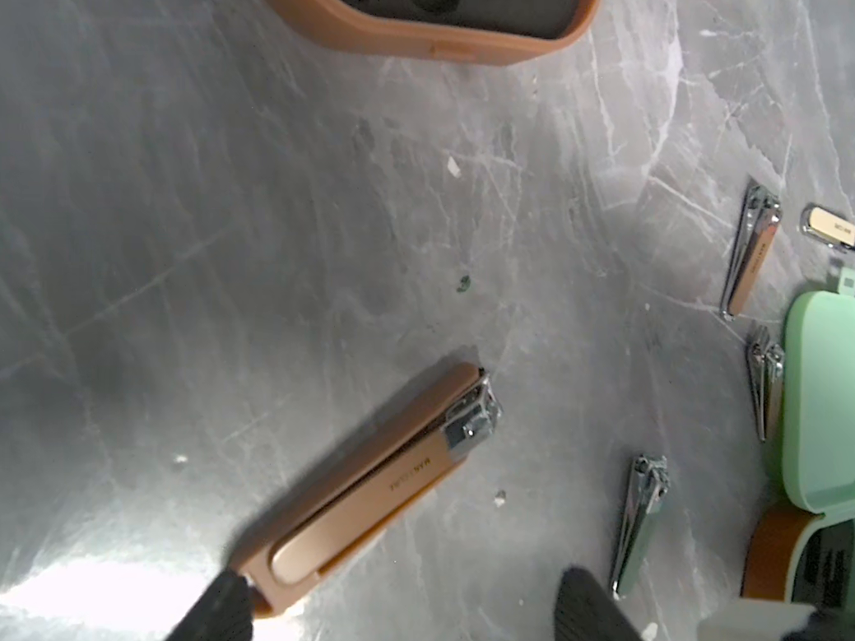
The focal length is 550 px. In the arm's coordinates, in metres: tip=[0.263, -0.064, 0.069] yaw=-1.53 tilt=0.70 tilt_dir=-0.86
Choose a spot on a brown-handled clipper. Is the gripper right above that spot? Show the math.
Brown-handled clipper: pixel (332, 519)
Going straight down, the gripper lands at: (289, 481)
Error right in the image ≈ 0.008 m
Error up in the image ≈ -0.008 m
Image right, in the arm's axes = (cos(yaw), sin(yaw)) = (cos(-1.53), sin(-1.53)) = (0.041, -0.999)
Image up, in the arm's axes = (-sin(yaw), cos(yaw)) = (0.999, 0.041)
Move = error right × image right + error up × image up = 0.008 × (0.041, -0.999) + (-0.008) × (0.999, 0.041) = (-0.008, -0.008) m
New position = tip + move = (0.263, -0.064) + (-0.008, -0.008) = (0.255, -0.072) m
Distance to move = √((-0.008)² + (-0.008)²) = 0.011 m
Lined up (within 0.02 m)? 0.011 < 0.02, so yes
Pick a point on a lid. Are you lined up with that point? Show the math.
Lid: pixel (831, 327)
Going straight down, the gripper lands at: (289, 481)
Error right in the image ≈ 0.316 m
Error up in the image ≈ 0.015 m
Image right, in the arm's axes = (cos(yaw), sin(yaw)) = (cos(-1.53), sin(-1.53)) = (0.041, -0.999)
Image up, in the arm's axes = (-sin(yaw), cos(yaw)) = (0.999, 0.041)
Move = error right × image right + error up × image up = 0.316 × (0.041, -0.999) + 0.015 × (0.999, 0.041) = (0.028, -0.315) m
New position = tip + move = (0.263, -0.064) + (0.028, -0.315) = (0.291, -0.379) m
Distance to move = √(0.028² + (-0.315)²) = 0.316 m
Lined up (within 0.02 m)? 0.316 ≥ 0.02, so no
